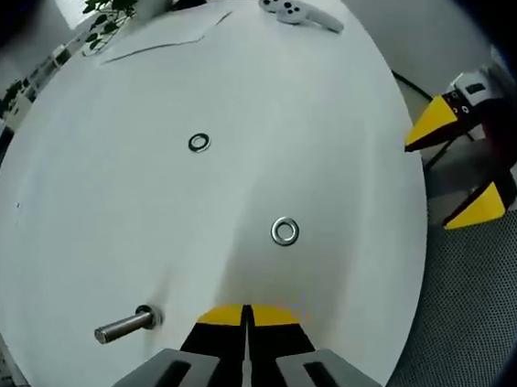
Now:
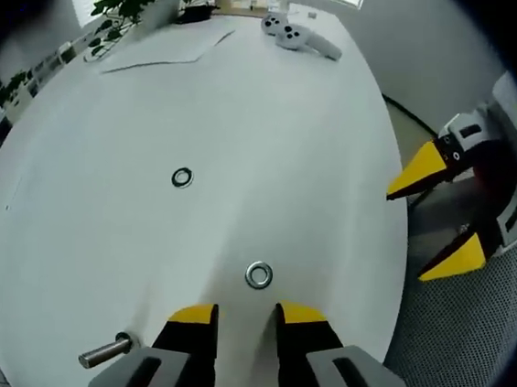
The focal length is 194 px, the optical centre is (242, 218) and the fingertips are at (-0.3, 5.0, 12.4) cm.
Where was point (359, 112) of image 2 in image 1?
[365, 78]
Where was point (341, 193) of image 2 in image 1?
[358, 149]
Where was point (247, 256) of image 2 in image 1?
[271, 213]
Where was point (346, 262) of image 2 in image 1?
[369, 216]
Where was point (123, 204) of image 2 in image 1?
[140, 174]
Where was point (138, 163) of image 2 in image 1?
[152, 134]
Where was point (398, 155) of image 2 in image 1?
[408, 116]
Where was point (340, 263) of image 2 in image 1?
[364, 217]
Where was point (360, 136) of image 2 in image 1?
[369, 99]
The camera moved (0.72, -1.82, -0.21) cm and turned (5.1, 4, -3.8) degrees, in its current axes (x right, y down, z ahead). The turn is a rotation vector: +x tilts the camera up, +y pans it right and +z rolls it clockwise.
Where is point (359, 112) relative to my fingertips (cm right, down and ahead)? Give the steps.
Same point in image 1: (365, 78)
Lens distortion: too large to triangulate
Depth by eye ~ 19.8 cm
Right of the camera ~ 15.8 cm
Down from the camera ~ -14.4 cm
From the fingertips = (right, down, depth) - fingertips = (15.8, -14.4, 19.8) - (-0.3, 5.0, 12.4) = (16.1, -19.4, 7.4) cm
Between the fingers? no
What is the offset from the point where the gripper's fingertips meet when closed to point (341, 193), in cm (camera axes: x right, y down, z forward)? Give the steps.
Same point in image 1: (358, 149)
Lens distortion: too large to triangulate
Depth by eye ~ 15.8 cm
Right of the camera ~ 9.0 cm
Down from the camera ~ -2.3 cm
From the fingertips = (right, down, depth) - fingertips = (9.0, -2.3, 15.8) - (-0.3, 5.0, 12.4) = (9.3, -7.3, 3.4) cm
Between the fingers? no
